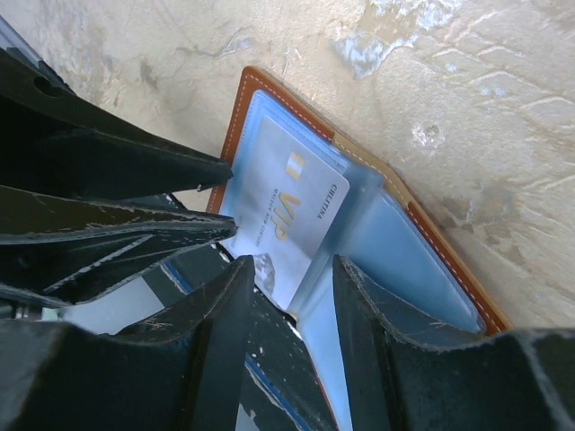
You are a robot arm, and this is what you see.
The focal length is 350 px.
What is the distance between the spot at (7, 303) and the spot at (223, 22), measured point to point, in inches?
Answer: 6.1
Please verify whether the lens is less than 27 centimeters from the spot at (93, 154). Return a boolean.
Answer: true
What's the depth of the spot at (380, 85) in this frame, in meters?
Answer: 0.127
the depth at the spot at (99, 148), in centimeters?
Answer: 13.7
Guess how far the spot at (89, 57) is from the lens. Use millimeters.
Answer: 280
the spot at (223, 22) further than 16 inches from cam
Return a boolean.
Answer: false
